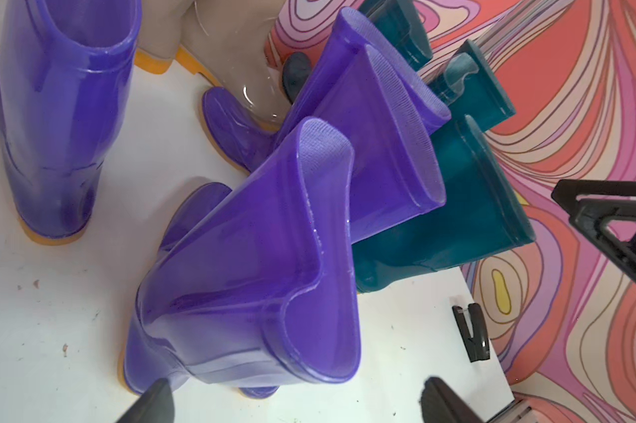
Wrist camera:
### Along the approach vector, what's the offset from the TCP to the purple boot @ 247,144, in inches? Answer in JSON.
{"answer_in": 16.2}

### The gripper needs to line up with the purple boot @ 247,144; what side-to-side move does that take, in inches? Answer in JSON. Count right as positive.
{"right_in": -2.8}

